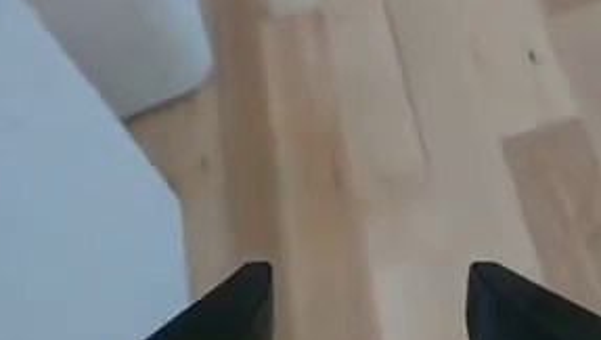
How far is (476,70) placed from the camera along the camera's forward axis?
16.22 inches

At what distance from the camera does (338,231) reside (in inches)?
15.36

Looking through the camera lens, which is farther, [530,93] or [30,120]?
[530,93]

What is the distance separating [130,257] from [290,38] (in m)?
0.208

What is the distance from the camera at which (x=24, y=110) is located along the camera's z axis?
266 millimetres

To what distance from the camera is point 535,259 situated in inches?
13.64

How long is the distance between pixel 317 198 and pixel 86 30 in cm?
16.7

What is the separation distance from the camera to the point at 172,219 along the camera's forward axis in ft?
1.334

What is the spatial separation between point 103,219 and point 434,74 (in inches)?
8.66

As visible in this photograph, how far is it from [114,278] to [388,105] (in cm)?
20.0

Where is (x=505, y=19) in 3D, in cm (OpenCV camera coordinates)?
(12.8, -9.3, 42.3)

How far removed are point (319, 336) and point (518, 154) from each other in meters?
0.149

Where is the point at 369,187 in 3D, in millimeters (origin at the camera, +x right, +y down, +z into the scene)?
(41, 11, 397)

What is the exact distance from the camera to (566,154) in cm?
36.8

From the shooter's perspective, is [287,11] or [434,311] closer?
[434,311]

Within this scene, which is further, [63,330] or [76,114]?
[76,114]

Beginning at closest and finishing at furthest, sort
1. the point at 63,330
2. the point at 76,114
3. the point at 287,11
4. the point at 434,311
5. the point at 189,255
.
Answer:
the point at 63,330, the point at 76,114, the point at 434,311, the point at 189,255, the point at 287,11

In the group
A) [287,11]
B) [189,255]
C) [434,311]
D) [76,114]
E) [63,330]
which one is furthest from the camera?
[287,11]

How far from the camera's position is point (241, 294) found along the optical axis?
93 mm

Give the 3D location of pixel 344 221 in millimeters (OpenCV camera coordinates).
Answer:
(26, 30, 392)

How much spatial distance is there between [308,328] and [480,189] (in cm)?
12.1

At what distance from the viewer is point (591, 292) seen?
0.330 metres

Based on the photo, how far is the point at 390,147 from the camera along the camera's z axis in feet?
1.331
